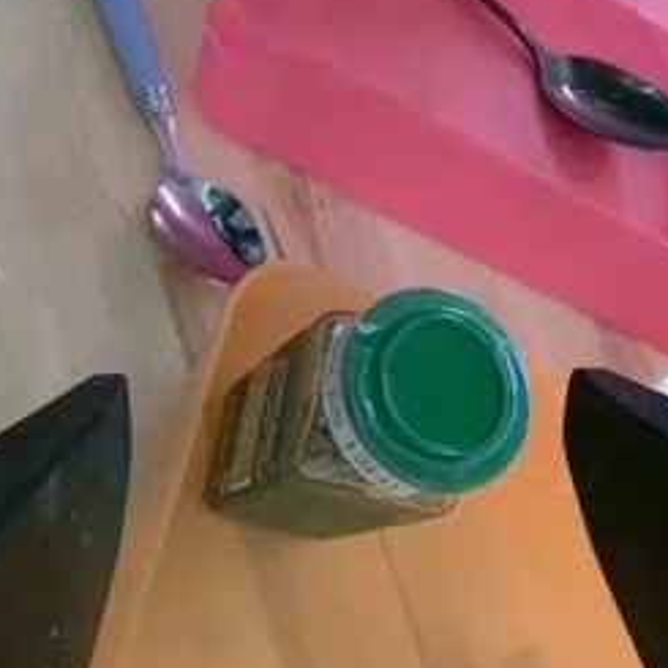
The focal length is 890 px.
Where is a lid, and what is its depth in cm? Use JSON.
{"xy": [437, 388], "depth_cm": 18.7}
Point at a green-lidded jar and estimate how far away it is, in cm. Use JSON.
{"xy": [377, 415], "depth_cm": 18.2}
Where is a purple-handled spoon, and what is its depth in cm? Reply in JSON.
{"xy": [200, 219], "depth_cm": 28.7}
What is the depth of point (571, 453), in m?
0.106
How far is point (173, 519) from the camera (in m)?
0.266
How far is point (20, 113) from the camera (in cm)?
29.5
